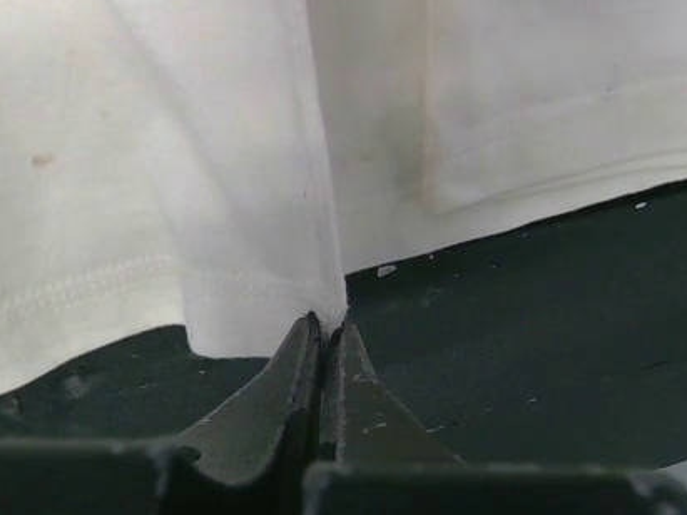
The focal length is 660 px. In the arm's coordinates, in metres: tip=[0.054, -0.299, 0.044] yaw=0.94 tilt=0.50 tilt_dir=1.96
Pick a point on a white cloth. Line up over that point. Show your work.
White cloth: pixel (86, 124)
Where the gripper would land: (317, 305)
Gap right in the picture ~ -0.048 m
Gap up in the picture ~ 0.044 m
Picture right, in the arm's axes = (cos(yaw), sin(yaw)) = (cos(0.94), sin(0.94)) = (0.590, 0.808)
Picture up, in the arm's axes = (-sin(yaw), cos(yaw)) = (-0.808, 0.590)
Move = gap right * picture right + gap up * picture up = -0.048 * (0.590, 0.808) + 0.044 * (-0.808, 0.590) = (-0.064, -0.013) m
Goal = tip + move = (0.054, -0.299) + (-0.064, -0.013) = (-0.010, -0.312) m
Distance to move = sqrt((-0.064)**2 + (-0.013)**2) = 0.065 m
Already lined up (within 0.02 m)? 0.065 >= 0.02, so no
